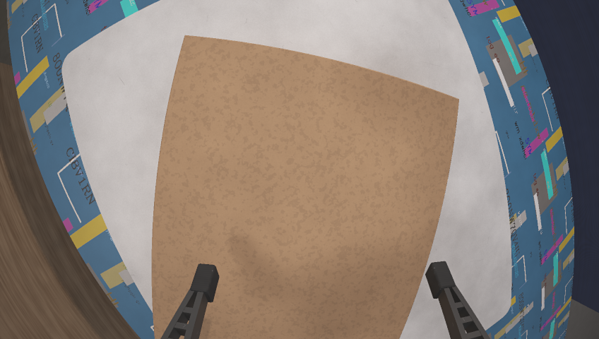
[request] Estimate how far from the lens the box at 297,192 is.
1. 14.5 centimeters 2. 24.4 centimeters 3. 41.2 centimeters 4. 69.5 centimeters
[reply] 1. 14.5 centimeters
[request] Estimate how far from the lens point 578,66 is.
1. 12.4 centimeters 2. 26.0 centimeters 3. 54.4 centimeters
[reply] 2. 26.0 centimeters
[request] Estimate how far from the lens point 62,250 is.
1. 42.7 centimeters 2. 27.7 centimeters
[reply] 1. 42.7 centimeters
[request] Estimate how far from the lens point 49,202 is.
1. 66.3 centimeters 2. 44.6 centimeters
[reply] 2. 44.6 centimeters
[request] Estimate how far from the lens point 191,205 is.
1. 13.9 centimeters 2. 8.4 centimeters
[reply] 1. 13.9 centimeters
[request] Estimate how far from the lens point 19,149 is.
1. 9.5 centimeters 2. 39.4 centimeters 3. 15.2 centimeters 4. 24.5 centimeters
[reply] 2. 39.4 centimeters
